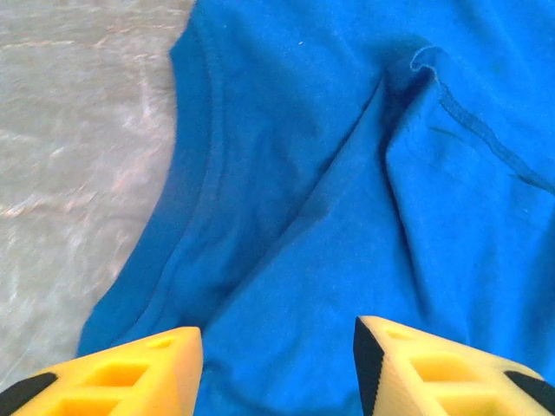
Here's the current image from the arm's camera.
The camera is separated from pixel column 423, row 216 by 7.1 inches.
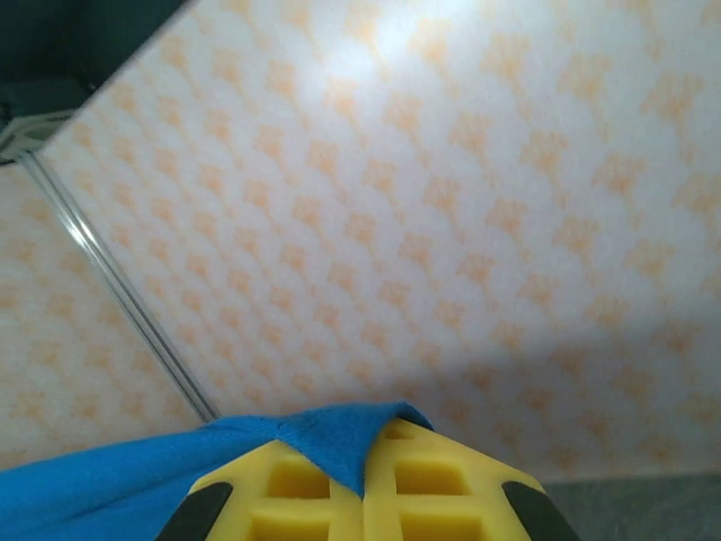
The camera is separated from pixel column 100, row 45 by 98.9 inches.
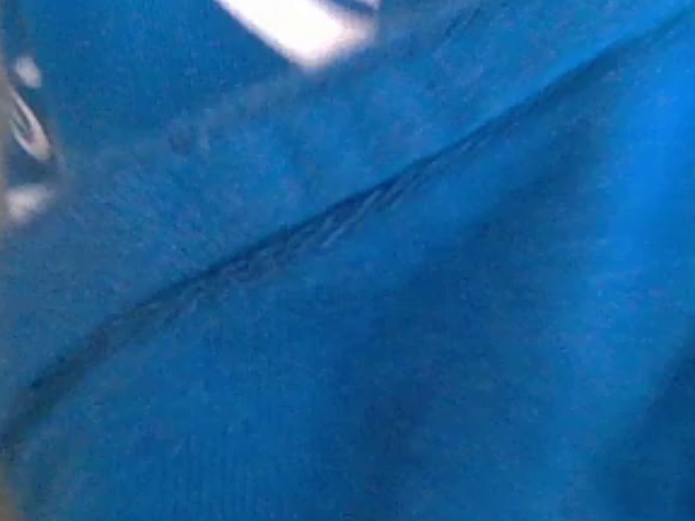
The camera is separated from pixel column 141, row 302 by 3.5 inches.
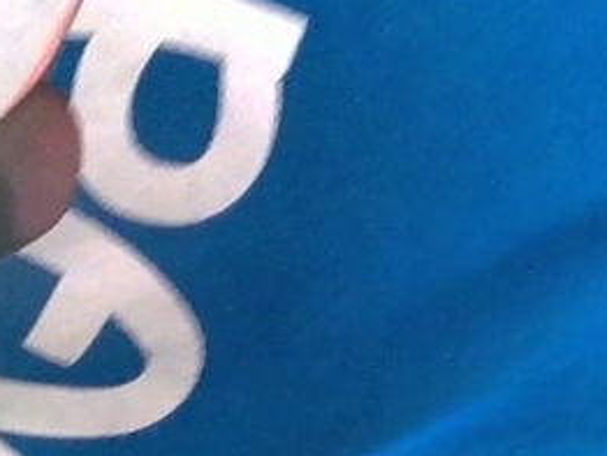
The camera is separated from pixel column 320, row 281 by 5.2 inches.
